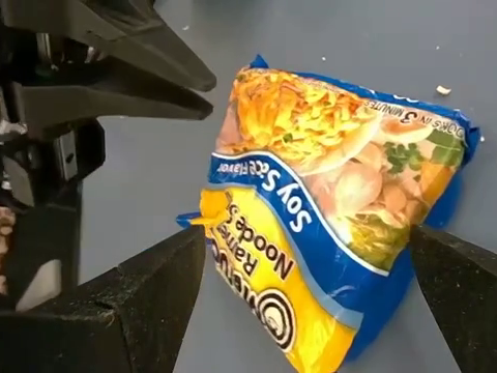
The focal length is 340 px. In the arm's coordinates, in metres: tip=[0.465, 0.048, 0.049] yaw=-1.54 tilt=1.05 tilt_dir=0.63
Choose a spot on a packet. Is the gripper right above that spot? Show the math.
Packet: pixel (327, 207)
Spot straight below the gripper: (336, 250)
Error right in the image ≈ -0.002 m
Error up in the image ≈ 0.015 m
Image right, in the arm's axes = (cos(yaw), sin(yaw)) = (cos(-1.54), sin(-1.54)) = (0.031, -1.000)
Image up, in the arm's axes = (-sin(yaw), cos(yaw)) = (1.000, 0.031)
Move = error right × image right + error up × image up = -0.002 × (0.031, -1.000) + 0.015 × (1.000, 0.031) = (0.015, 0.002) m
New position = tip + move = (0.465, 0.048) + (0.015, 0.002) = (0.480, 0.050) m
Length of the move = √(0.015² + 0.002²) = 0.015 m
Lined up (within 0.02 m)? 0.015 < 0.02, so yes
